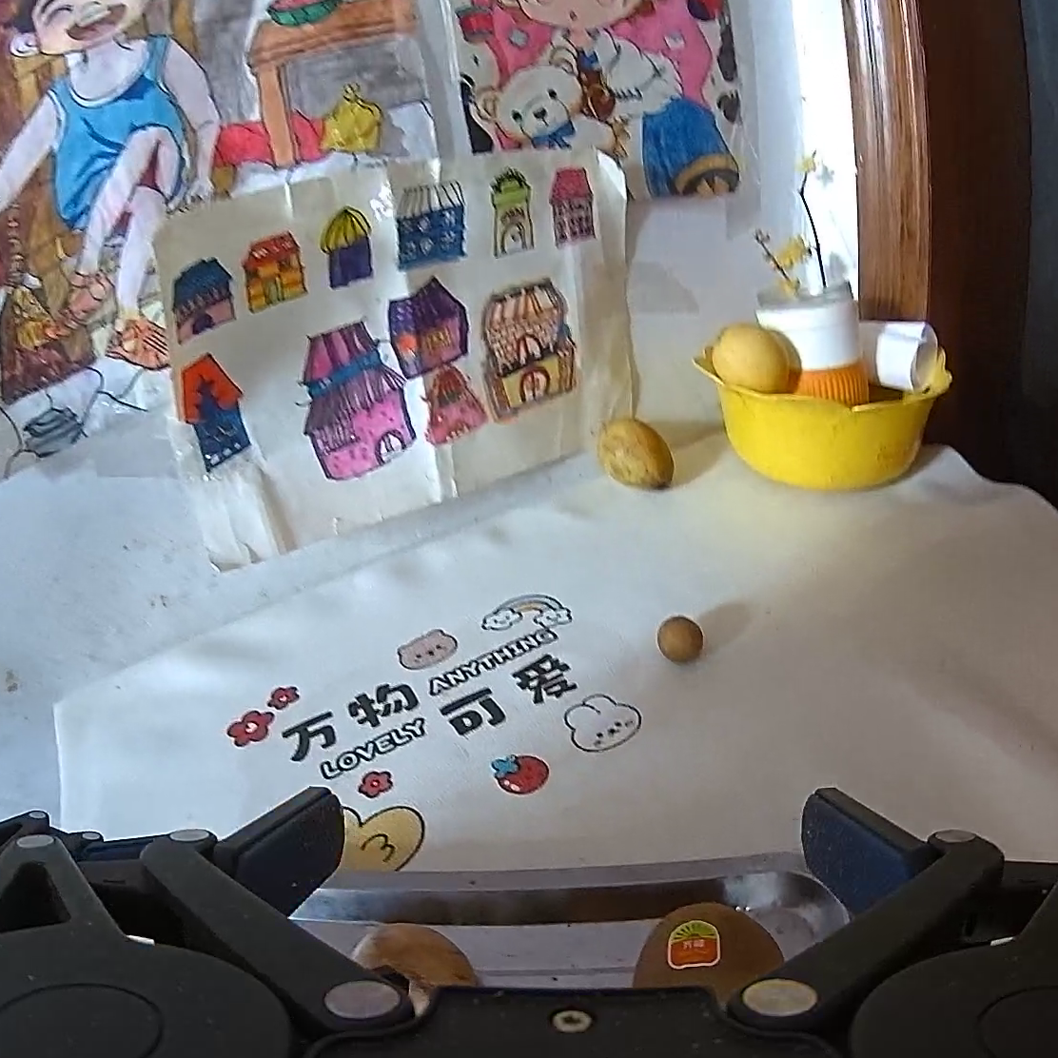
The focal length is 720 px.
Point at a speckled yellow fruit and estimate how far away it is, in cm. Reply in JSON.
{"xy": [636, 455], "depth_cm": 57.6}
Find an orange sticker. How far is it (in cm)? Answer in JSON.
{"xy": [694, 944], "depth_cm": 22.6}
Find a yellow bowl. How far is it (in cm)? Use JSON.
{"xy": [804, 441], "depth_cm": 51.1}
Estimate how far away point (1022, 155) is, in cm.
50.8
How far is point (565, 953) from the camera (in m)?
0.279
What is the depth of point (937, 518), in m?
0.510
